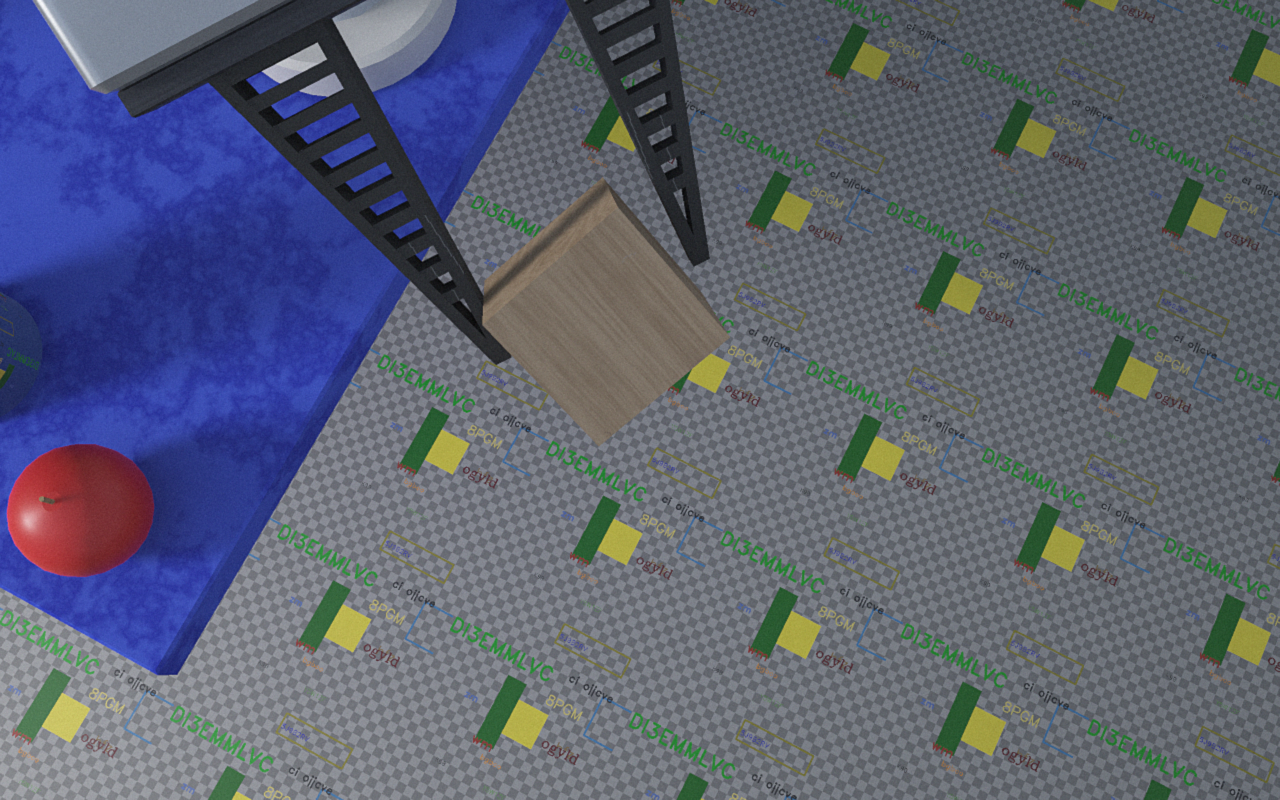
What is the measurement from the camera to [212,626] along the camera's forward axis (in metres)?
1.24

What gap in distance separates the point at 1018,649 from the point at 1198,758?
0.21 m

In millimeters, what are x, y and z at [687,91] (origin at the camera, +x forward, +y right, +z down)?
(1381, 57, -367)

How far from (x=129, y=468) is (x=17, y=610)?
2.643ft

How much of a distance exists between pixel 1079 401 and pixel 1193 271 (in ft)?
0.69

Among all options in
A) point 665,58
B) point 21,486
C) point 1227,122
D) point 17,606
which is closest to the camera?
point 665,58

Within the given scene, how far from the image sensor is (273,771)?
1209 millimetres

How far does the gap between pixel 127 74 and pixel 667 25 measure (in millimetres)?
108

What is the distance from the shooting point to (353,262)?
2.116 feet

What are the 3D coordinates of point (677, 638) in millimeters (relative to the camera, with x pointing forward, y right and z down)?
(1241, 40, 255)

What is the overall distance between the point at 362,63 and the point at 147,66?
43.2 centimetres

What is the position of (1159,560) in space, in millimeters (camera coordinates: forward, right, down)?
(1262, 565, 175)

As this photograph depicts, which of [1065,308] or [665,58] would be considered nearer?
[665,58]

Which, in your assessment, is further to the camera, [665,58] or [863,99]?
[863,99]

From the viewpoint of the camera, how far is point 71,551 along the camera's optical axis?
1.826ft

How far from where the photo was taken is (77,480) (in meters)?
0.56

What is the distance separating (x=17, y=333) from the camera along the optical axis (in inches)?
23.71

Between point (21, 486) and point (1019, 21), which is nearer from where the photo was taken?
point (21, 486)

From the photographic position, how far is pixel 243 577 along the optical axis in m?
1.25

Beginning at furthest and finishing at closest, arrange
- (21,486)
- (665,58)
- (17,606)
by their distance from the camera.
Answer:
(17,606), (21,486), (665,58)

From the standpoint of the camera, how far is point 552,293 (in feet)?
0.82

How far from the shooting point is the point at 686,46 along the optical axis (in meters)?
1.39
